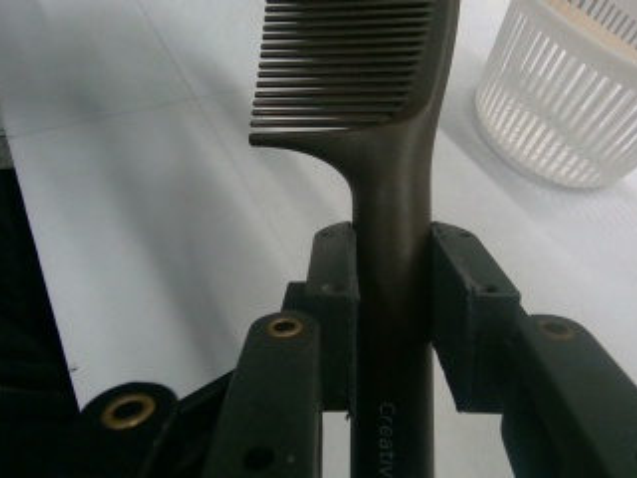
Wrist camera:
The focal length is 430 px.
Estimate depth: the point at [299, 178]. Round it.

26 cm

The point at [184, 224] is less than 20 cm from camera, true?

nope

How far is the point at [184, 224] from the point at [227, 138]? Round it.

7 cm

